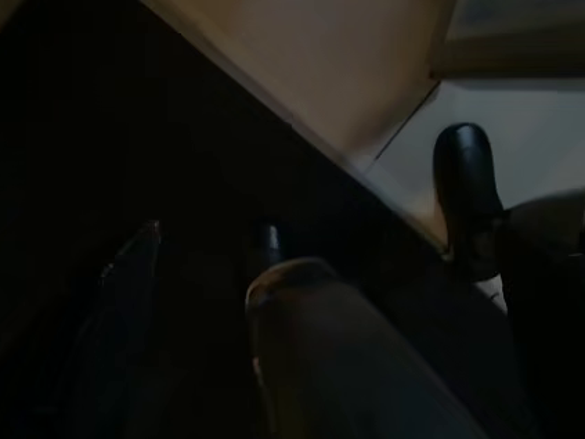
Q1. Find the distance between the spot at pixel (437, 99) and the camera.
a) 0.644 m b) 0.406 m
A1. a

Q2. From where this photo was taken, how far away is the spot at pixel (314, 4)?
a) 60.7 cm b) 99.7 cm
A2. a

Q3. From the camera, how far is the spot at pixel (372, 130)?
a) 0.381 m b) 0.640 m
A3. b

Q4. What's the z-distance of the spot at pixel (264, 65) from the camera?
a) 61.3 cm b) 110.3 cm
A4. a

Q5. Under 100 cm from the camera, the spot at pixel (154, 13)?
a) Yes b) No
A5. a

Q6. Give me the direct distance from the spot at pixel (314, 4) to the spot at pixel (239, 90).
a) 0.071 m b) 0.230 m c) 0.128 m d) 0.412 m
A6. c

